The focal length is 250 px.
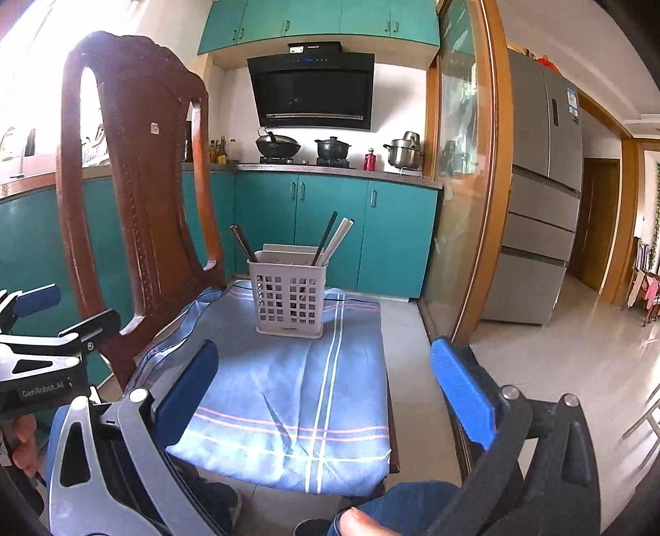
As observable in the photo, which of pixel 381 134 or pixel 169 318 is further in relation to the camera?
pixel 381 134

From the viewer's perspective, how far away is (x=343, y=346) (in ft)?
1.485

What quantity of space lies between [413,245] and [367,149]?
86.9 centimetres

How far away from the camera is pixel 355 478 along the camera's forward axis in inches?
8.25

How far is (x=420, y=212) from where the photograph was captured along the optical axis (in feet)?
4.621

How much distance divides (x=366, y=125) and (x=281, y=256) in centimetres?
163.1

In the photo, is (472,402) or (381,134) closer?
(472,402)

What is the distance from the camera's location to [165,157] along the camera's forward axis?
382 mm

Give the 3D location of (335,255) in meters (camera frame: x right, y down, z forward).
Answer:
(0.060, -0.081, 1.582)

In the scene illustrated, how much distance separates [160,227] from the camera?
38.5 centimetres

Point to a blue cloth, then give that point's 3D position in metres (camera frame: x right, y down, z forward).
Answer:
[285, 391], at (-0.061, 0.186, 0.347)

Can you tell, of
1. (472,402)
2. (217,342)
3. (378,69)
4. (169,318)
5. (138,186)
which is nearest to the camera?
(472,402)

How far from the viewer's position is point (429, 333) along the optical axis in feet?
4.115

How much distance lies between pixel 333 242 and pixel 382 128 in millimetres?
1749

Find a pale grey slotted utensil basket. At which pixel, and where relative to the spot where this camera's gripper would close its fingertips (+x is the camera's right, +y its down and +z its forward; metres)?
(288, 296), offset (-0.069, 0.015, 0.332)

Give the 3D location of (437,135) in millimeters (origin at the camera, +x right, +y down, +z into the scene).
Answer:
(790, -943, 1504)

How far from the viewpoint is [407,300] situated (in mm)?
1638

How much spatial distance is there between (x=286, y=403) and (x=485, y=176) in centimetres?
96.5

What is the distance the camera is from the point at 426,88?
1571 mm
